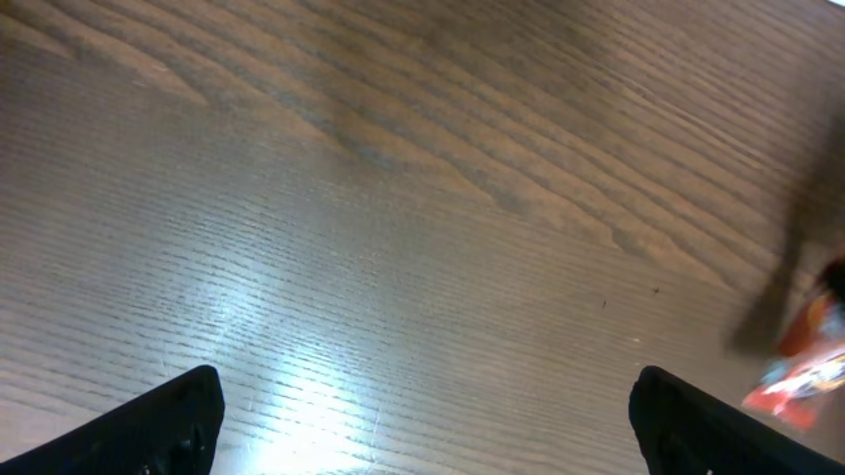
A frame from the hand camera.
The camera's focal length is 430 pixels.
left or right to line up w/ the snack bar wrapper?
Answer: right
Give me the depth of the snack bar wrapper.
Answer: 276 mm
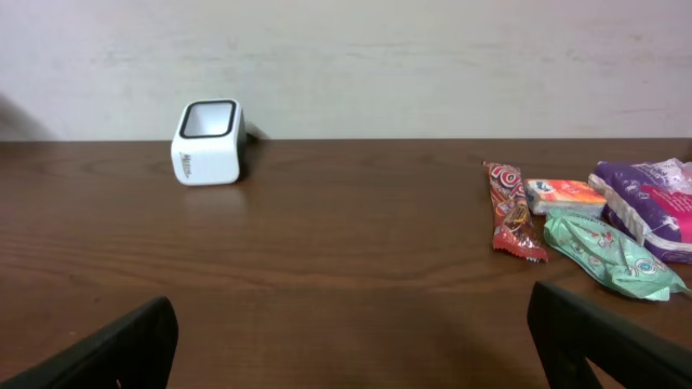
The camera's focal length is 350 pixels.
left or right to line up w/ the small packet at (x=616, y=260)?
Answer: right
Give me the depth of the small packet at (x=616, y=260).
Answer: 300 mm
